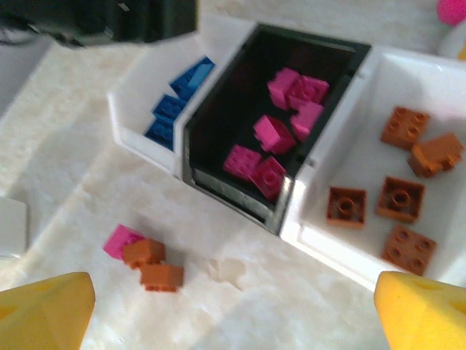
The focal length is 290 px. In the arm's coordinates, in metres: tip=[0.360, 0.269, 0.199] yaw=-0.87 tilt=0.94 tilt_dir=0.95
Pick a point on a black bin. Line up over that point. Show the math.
Black bin: pixel (218, 109)
Where the gripper would land: (299, 305)
Error right in the image ≈ -0.056 m
Error up in the image ≈ 0.179 m
Image right, in the arm's axes = (cos(yaw), sin(yaw)) = (cos(-0.87), sin(-0.87)) = (0.645, -0.764)
Image up, in the arm's axes = (-sin(yaw), cos(yaw)) = (0.764, 0.645)
Move = error right · image right + error up · image up = -0.056 · (0.645, -0.764) + 0.179 · (0.764, 0.645) = (0.101, 0.158) m
Target = tip + move = (0.360, 0.269) + (0.101, 0.158) = (0.461, 0.427) m
Distance to move = √(0.101² + 0.158²) = 0.188 m
Lined up already (within 0.02 m)? 0.188 ≥ 0.02, so no
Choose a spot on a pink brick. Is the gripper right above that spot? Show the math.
Pink brick: pixel (118, 240)
Where the gripper would land: (299, 305)
Error right in the image ≈ -0.179 m
Error up in the image ≈ 0.064 m
Image right, in the arm's axes = (cos(yaw), sin(yaw)) = (cos(-0.87), sin(-0.87)) = (0.645, -0.764)
Image up, in the arm's axes = (-sin(yaw), cos(yaw)) = (0.764, 0.645)
Move = error right · image right + error up · image up = -0.179 · (0.645, -0.764) + 0.064 · (0.764, 0.645) = (-0.067, 0.178) m
Target = tip + move = (0.360, 0.269) + (-0.067, 0.178) = (0.293, 0.447) m
Distance to move = √((-0.067)² + 0.178²) = 0.190 m
Lined up (within 0.02 m)? 0.190 ≥ 0.02, so no
